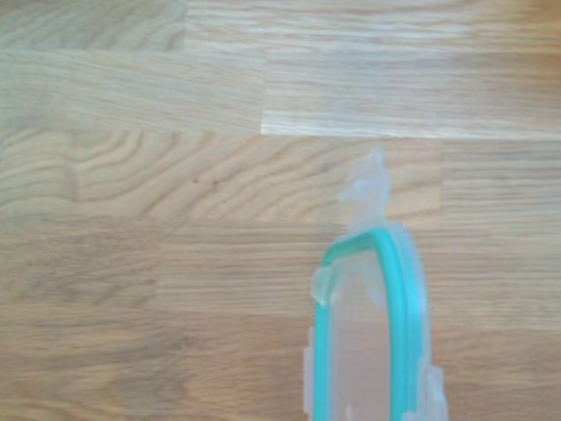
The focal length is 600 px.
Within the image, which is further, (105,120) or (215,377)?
(105,120)

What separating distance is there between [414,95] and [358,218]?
76 mm

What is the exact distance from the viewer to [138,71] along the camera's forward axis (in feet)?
1.163

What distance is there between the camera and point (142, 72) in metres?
0.354

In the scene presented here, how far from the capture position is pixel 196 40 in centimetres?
35.5

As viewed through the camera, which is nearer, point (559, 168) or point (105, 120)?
point (559, 168)

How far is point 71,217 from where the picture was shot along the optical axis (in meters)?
0.338

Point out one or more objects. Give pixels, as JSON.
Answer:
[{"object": "lid", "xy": [371, 346]}]

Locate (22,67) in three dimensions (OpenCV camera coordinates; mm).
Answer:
(-154, -85, 364)

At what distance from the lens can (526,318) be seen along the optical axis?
0.985 feet

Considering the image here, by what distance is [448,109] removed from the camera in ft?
1.076

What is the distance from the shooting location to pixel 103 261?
1.084 feet

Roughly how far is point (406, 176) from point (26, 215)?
8.34 inches

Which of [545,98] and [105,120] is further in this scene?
[105,120]

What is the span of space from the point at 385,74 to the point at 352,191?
2.74 inches

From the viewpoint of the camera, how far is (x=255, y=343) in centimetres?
31.2

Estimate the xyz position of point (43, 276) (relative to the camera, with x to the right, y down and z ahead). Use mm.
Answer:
(-129, 36, 332)

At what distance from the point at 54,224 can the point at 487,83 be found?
250 mm
